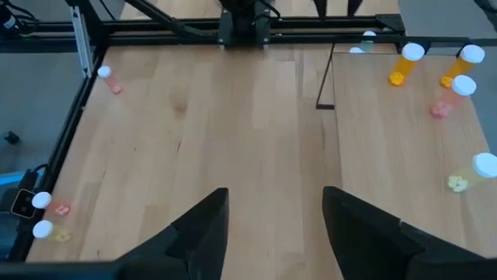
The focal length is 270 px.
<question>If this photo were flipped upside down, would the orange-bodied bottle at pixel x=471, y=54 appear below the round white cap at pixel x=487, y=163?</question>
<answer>Yes.</answer>
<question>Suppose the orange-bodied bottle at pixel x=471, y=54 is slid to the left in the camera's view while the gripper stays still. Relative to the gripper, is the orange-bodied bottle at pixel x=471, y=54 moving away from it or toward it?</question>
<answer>Toward it.</answer>
